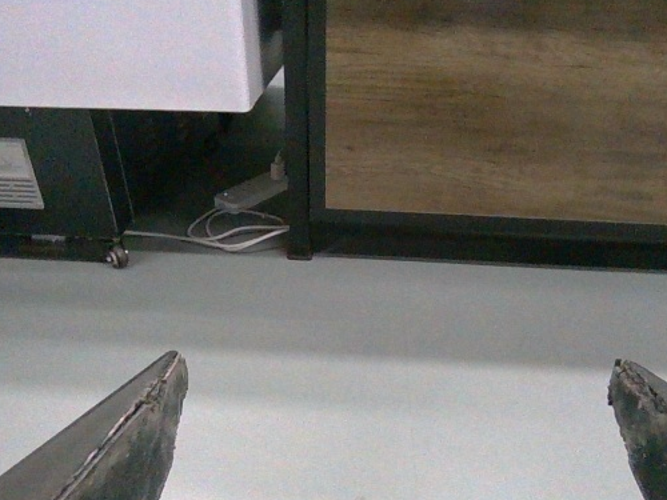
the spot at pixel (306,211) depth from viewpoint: 40.7 inches.
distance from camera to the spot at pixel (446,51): 33.6 inches.
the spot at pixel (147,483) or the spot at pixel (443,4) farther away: The spot at pixel (443,4).
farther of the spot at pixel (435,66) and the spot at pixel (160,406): The spot at pixel (435,66).
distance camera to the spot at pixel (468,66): 34.0 inches.
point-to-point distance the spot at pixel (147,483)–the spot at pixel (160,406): 0.5 inches.
